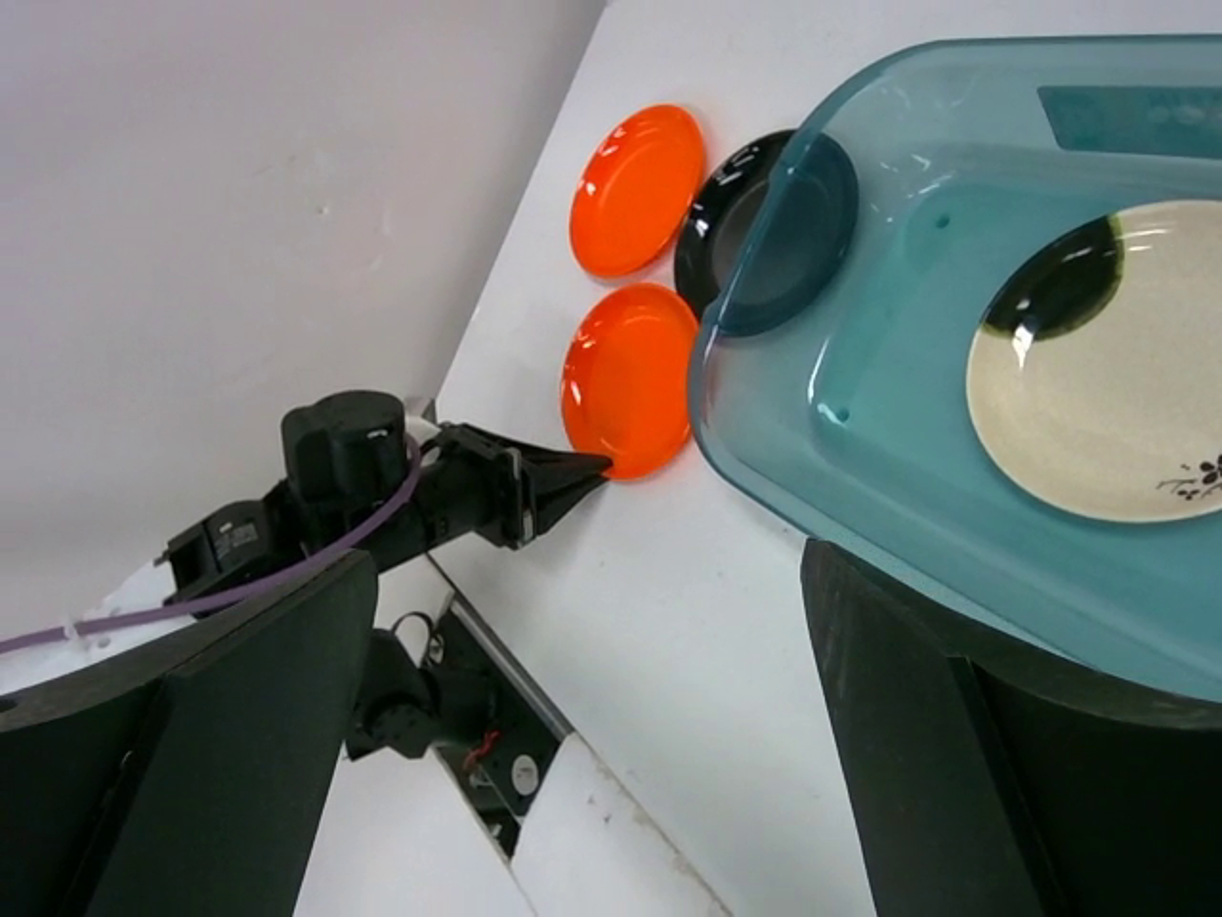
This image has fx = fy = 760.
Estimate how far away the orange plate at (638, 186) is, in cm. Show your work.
Real size: about 14.9 cm
Edges: (592, 272), (679, 108)
Size in the image = sqrt((679 - 592)^2 + (272 - 108)^2) = 186 px
Depth = focal length * real size / size in the image = 760 * 14.9 / 186 = 60.9 cm
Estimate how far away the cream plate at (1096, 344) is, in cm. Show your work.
Real size: about 14.6 cm
Edges: (1094, 222), (1094, 516)
Size in the image = 516 - 222 = 294 px
Depth = focal length * real size / size in the image = 760 * 14.6 / 294 = 37.7 cm
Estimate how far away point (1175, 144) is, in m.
0.33
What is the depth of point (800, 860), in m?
0.42
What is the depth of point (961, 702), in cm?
8.1
